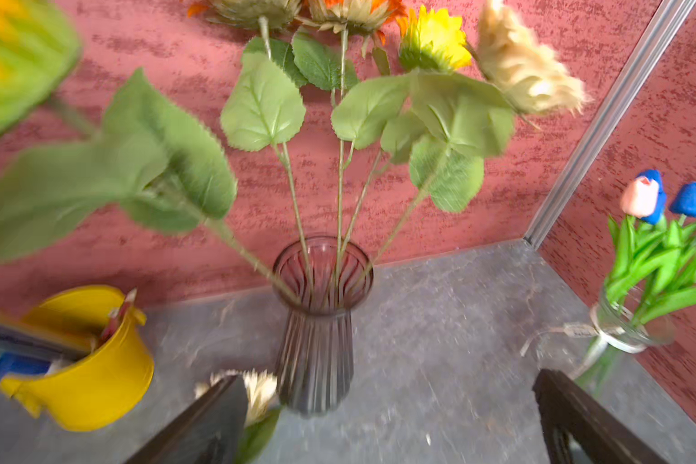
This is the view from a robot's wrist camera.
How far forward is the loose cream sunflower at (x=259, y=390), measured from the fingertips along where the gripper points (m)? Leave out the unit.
0.17
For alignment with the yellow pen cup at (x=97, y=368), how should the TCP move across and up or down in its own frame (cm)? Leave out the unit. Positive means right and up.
[-29, -17]
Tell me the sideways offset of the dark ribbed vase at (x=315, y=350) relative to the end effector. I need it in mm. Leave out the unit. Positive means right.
-80
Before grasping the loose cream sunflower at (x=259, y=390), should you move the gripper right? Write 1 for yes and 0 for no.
0
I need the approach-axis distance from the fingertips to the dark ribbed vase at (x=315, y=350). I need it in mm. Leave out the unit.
164
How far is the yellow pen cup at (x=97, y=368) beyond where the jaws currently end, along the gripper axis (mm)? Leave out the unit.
143
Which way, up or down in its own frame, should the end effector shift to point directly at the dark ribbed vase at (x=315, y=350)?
down
